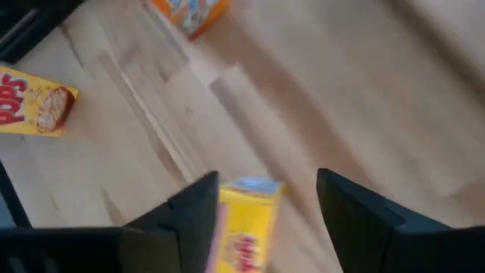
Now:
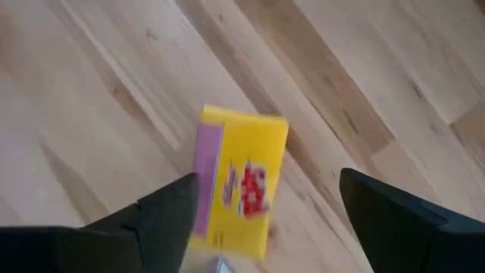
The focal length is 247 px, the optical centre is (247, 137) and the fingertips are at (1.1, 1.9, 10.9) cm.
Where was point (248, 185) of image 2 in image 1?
[245, 251]
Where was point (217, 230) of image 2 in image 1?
out of view
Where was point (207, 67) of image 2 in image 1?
[231, 138]
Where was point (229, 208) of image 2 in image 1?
[231, 266]
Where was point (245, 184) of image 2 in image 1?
[242, 251]
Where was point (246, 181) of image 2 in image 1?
[243, 248]
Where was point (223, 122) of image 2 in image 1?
[230, 202]
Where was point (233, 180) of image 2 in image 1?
[234, 247]
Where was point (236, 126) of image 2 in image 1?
[239, 205]
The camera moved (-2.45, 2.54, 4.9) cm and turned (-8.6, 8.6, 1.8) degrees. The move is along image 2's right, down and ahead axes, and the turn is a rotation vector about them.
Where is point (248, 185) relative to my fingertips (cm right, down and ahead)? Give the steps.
Same point in image 1: (245, 251)
Lens distortion: small
Without the rotation = (245, 251) rotated by (8.6, -8.6, -1.8) degrees = (212, 210)
Disparity in x = 212 − 248 = -36 px
Pixels from centre = 212 − 247 = -35 px
Depth = (focal length × move right − pixels from centre × move ahead) / disparity = (247 × (-2.45) − (-35) × 4.9) / (-36) = (-605.15 − (-171.5)) / (-36) = -433.65 / (-36) = 12.0 cm
Right of the camera = (x − centre x) × depth / focal length = (248 − 247) × 12.0 / 247 = 0.0 cm
Down from the camera = (y − centre y) × depth / focal length = (185 − 137) × 12.0 / 247 = 2.3 cm
From the fingertips = (right, down, depth) − fingertips = (0.0, 2.3, 12.0) − (1.1, 1.9, 10.9) = (-1.1, 0.4, 1.1) cm
Between the fingers? maybe
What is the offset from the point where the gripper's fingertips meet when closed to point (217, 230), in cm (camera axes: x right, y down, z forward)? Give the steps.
Same point in image 1: out of view, so can't triangulate
Depth by eye ≈ 11.8 cm
Right of the camera = (x − centre x) × depth / focal length = (217 − 247) × 11.8 / 247 = -1.4 cm
Down from the camera = (y − centre y) × depth / focal length = (230 − 137) × 11.8 / 247 = 4.4 cm
From the fingertips = (right, down, depth) − fingertips = (-1.4, 4.4, 11.8) − (1.1, 1.9, 10.9) = (-2.5, 2.5, 0.9) cm
Between the fingers? no
